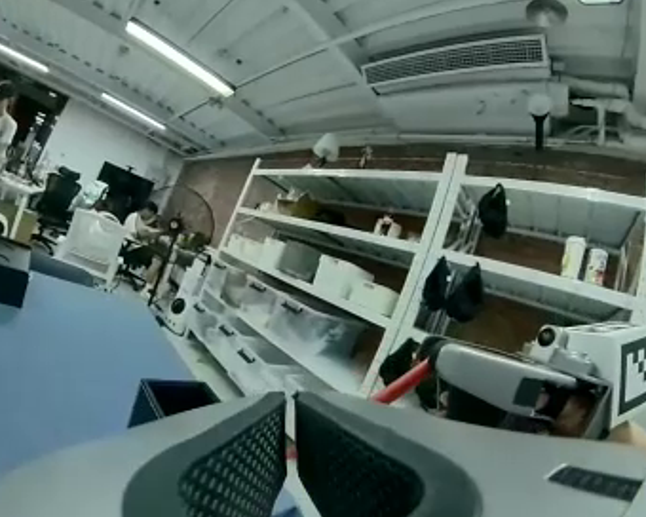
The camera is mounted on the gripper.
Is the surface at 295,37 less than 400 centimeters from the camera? Yes.
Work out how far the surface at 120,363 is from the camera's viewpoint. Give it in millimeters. 460
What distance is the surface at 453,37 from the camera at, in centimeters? 157.9
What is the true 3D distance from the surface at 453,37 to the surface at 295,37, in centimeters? 126.0
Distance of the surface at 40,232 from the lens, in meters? 2.748
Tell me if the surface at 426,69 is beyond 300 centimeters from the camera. No.
